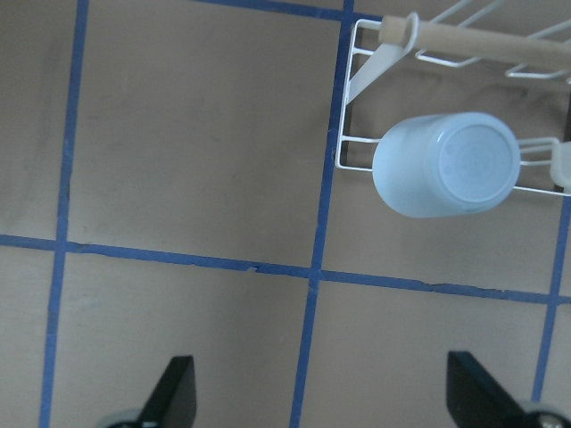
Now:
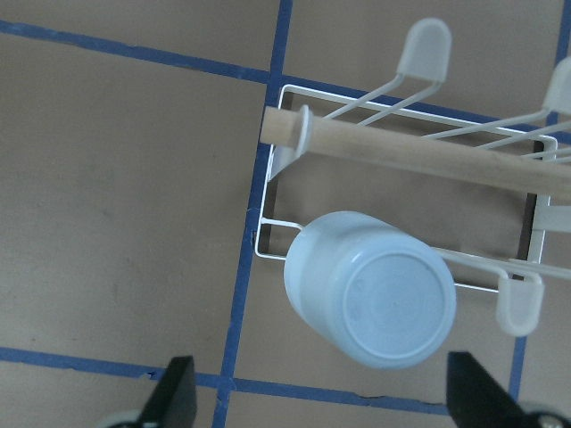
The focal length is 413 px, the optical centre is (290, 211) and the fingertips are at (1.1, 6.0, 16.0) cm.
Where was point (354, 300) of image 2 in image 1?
[446, 161]
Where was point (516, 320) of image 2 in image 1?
[565, 174]
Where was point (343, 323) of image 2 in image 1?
[439, 177]
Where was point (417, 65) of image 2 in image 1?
out of view
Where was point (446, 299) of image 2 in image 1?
[513, 156]
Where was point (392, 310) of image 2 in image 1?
[473, 168]
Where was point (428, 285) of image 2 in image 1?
[499, 147]
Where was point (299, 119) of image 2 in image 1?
[410, 21]
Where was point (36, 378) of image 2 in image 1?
[166, 272]
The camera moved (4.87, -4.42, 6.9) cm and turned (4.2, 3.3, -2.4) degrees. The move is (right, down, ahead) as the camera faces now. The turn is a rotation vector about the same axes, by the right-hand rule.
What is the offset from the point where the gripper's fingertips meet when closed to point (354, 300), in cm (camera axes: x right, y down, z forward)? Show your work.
In image 1: (446, 161)
Lens distortion: small
Corrected for the turn = (446, 161) rotated by (-4.2, -3.3, 2.4) degrees = (420, 198)
Shift in y = 198 - 300 = -102 px
Pixels from centre = 198 - 211 = -13 px
Depth = (focal length * move down - pixels from centre * move ahead) / shift = (413 * (-4.42) - (-13) * 6.9) / (-102) = (-1825.46 - (-89.7)) / (-102) = -1735.76 / (-102) = 17.0 cm
Right of the camera = (x - centre x) * depth / focal length = (354 - 290) * 17.0 / 413 = 2.6 cm
Down from the camera = (y - centre y) * depth / focal length = (300 - 211) * 17.0 / 413 = 3.7 cm
From the fingertips = (right, down, depth) - fingertips = (2.6, 3.7, 17.0) - (1.1, 6.0, 16.0) = (1.5, -2.3, 1.0) cm
If I closed now, would that point be between the fingertips? no
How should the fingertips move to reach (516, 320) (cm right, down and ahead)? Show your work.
In image 1: (565, 174)
Lens distortion: small
Corrected for the turn = (565, 174) rotated by (-4.2, -3.3, 2.4) degrees = (532, 216)
Shift in y = 216 - 320 = -104 px
Pixels from centre = 216 - 211 = 5 px
Depth = (focal length * move down - pixels from centre * move ahead) / shift = (413 * (-4.42) - 5 * 6.9) / (-104) = (-1825.46 - 34.5) / (-104) = -1859.96 / (-104) = 17.9 cm
Right of the camera = (x - centre x) * depth / focal length = (516 - 290) * 17.9 / 413 = 9.8 cm
Down from the camera = (y - centre y) * depth / focal length = (320 - 211) * 17.9 / 413 = 4.7 cm
From the fingertips = (right, down, depth) - fingertips = (9.8, 4.7, 17.9) - (1.1, 6.0, 16.0) = (8.7, -1.3, 1.9) cm
If I closed now, would that point be between the fingertips? no
